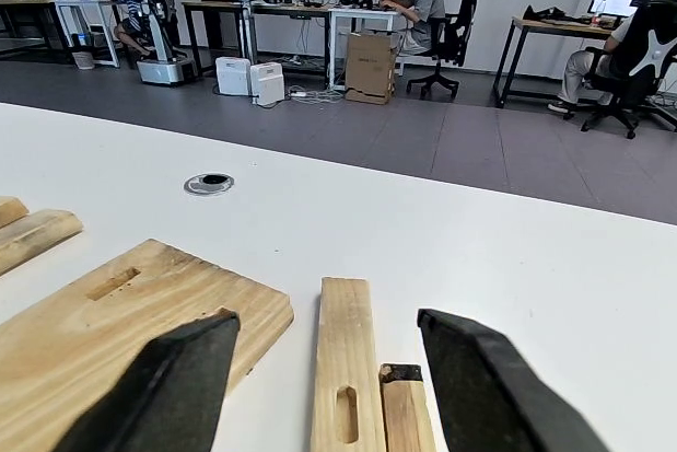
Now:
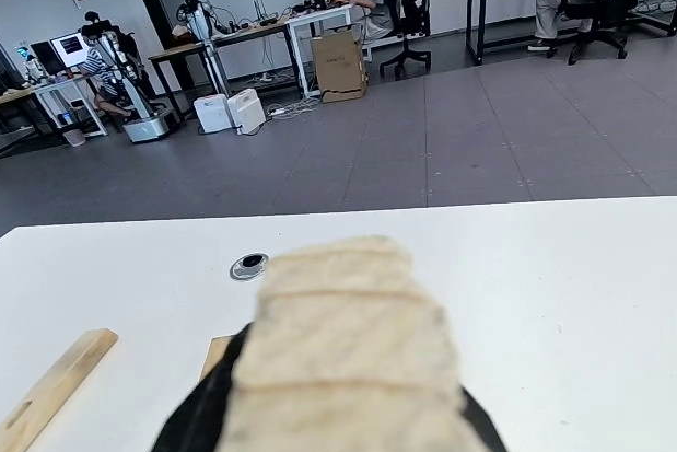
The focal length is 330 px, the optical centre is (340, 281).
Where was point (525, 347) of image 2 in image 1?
hidden
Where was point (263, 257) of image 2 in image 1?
[227, 179]
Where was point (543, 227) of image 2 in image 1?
[532, 222]
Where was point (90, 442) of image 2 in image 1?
out of view
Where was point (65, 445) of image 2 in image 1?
out of view
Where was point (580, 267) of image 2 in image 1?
[562, 266]
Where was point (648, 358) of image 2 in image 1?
[616, 364]
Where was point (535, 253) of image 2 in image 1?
[519, 243]
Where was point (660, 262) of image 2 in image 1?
[644, 279]
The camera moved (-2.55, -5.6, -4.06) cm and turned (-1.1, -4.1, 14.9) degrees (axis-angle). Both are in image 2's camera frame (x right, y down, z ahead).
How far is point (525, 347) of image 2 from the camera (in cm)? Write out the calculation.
In image 1: hidden, so can't triangulate
Depth ≈ 26.5 cm
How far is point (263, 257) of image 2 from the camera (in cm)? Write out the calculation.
In image 1: (227, 179)
Lens distortion: small
Without the rotation = (227, 179) rotated by (1.1, 4.1, -14.9) degrees = (229, 204)
Parallax in y = 204 - 257 = -53 px
Pixels from centre = 204 - 281 = -77 px
Depth = (focal length · move down - pixels from centre · move ahead) / parallax = (330 · (-5.6) - (-77) · (-4.06)) / (-53) = (-1848 - 312.62) / (-53) = -2160.62 / (-53) = 40.8 cm
